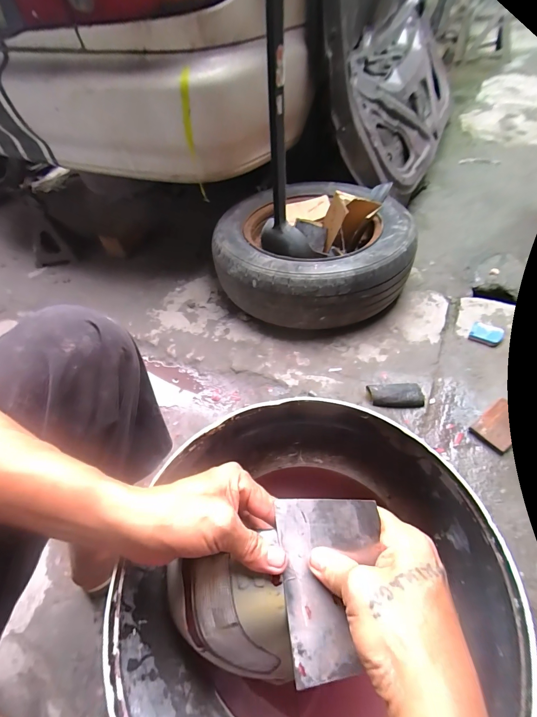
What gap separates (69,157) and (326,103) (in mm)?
799

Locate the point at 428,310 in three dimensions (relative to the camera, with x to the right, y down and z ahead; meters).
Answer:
(0.460, -0.136, 0.906)

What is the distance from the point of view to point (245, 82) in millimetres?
760

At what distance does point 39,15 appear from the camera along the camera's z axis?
2.336ft

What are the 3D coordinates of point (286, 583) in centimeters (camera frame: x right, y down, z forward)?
(1.5, 18.1, 25.4)

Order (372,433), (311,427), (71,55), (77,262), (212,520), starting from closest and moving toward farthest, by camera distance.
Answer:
(212,520), (372,433), (311,427), (71,55), (77,262)

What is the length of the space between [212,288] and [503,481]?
90.6 cm

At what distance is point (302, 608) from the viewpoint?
0.805 feet

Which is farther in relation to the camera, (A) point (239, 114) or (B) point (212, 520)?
(A) point (239, 114)

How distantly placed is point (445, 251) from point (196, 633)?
1.277m

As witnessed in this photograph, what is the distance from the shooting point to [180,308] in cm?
100.4

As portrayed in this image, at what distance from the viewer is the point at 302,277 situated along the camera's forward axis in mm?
754

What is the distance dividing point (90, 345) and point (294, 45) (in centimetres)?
108.7

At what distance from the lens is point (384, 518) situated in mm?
238

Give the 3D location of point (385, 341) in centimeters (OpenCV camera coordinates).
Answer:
(31.1, -4.6, 84.1)

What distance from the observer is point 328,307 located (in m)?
0.794

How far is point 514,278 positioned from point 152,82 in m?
1.192

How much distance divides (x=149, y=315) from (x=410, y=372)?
0.771 meters

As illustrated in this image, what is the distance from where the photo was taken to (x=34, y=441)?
26.5 centimetres

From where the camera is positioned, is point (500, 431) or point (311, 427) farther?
point (500, 431)

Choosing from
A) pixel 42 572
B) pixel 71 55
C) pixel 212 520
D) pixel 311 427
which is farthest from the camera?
pixel 71 55

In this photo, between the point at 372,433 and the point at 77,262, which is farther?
the point at 77,262

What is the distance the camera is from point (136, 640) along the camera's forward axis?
25.7 cm
